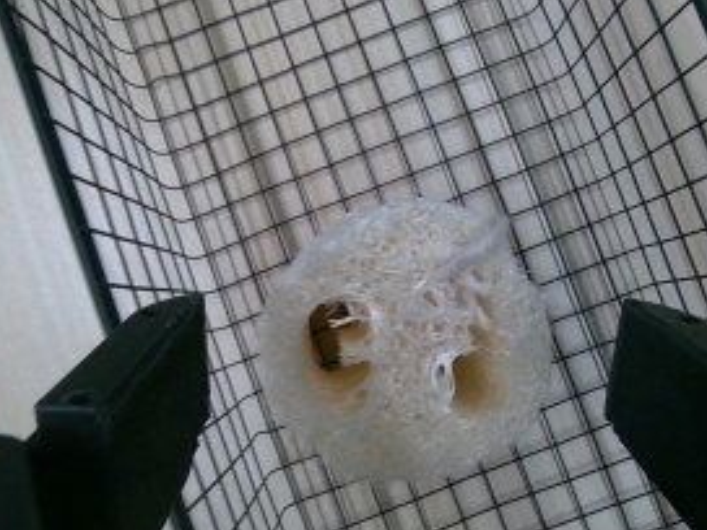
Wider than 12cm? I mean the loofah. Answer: no
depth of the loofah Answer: about 11.9cm
